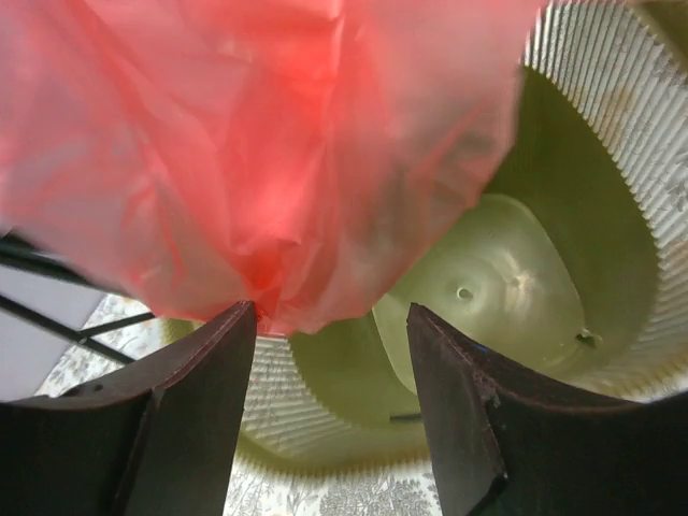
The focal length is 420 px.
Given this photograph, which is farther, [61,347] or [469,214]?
[61,347]

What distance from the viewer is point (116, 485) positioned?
6.0 centimetres

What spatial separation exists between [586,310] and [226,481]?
38.5 centimetres

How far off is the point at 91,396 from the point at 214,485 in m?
0.048

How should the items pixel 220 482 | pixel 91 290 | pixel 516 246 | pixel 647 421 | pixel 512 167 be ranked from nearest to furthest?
pixel 647 421 → pixel 220 482 → pixel 512 167 → pixel 516 246 → pixel 91 290

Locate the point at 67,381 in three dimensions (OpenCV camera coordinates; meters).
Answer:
(-0.420, 0.186, 0.653)

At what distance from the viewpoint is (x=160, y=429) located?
0.069m

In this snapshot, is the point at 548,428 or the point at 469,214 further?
the point at 469,214

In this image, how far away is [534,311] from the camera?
41.3cm

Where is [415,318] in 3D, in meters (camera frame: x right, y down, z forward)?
(0.026, 0.018, 0.135)

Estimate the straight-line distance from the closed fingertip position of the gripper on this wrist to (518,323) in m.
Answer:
0.326

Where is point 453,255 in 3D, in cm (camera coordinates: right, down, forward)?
(12.9, -0.7, 46.2)

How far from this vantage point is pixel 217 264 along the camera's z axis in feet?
0.502

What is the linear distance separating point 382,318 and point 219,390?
380 mm

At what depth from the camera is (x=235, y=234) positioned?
5.89 inches

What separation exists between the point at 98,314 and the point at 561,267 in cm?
65.5

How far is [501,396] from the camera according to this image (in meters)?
0.070

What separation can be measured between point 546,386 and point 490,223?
404 millimetres

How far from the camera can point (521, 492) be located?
6.5 centimetres

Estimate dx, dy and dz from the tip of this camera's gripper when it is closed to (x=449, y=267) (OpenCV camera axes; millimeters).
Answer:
(126, -12, 310)

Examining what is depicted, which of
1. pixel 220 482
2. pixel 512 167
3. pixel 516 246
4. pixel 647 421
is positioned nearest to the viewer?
pixel 647 421

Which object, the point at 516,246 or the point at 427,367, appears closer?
the point at 427,367

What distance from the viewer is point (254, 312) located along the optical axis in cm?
14.9

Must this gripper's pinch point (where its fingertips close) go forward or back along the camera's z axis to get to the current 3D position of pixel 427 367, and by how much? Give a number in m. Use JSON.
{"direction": "back", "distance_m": 0.033}

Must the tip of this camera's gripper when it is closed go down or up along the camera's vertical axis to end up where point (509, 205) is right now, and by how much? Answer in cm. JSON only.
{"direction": "up", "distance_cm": 7.8}

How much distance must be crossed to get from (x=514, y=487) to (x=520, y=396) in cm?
1.4

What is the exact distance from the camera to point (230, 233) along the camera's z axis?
5.90 inches
